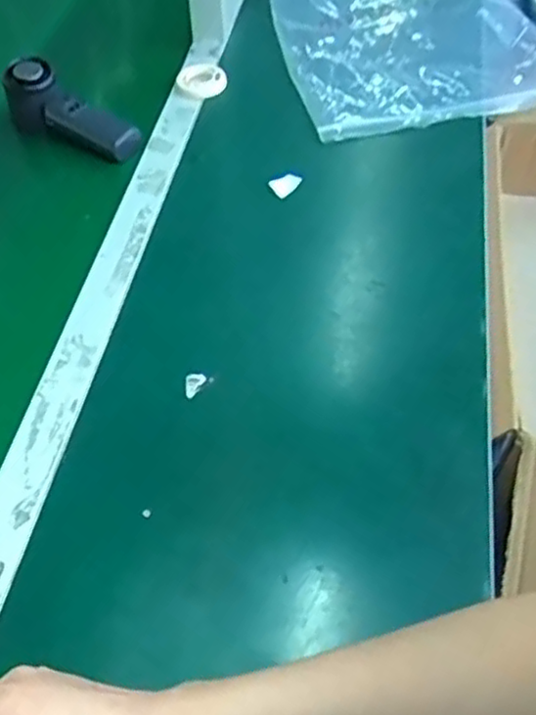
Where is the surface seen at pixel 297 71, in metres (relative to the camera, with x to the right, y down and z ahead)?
(0.031, -0.311, 0.813)

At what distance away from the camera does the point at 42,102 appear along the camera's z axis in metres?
0.754

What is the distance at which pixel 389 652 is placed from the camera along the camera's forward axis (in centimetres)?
37.0

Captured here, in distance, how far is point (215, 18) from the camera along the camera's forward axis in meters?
0.841

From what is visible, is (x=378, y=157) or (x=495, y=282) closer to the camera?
(x=495, y=282)

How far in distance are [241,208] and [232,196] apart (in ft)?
0.069

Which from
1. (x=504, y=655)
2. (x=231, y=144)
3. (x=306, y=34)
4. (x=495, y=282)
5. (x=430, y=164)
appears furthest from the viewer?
(x=306, y=34)

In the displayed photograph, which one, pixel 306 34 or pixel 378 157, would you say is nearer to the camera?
pixel 378 157

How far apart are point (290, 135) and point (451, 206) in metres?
0.202

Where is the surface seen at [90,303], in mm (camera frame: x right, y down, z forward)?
(-152, -46, 608)

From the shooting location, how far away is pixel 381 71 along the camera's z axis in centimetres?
79.7

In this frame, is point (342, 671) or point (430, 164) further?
point (430, 164)

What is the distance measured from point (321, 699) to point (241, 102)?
65.0 centimetres

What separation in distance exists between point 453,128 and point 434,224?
0.140 m

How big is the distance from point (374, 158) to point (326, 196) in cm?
6.8

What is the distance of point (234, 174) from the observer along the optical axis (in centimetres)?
72.9

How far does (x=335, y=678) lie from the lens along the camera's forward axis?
1.183 ft

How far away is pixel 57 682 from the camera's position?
34.1 centimetres

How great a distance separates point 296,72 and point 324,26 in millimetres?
93

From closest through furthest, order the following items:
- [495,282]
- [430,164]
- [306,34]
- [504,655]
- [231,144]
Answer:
[504,655] → [495,282] → [430,164] → [231,144] → [306,34]

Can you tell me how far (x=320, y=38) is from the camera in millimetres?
833

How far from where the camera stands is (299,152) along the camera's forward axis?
742mm

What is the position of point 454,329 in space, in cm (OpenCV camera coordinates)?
(14.9, -2.2, 59.5)
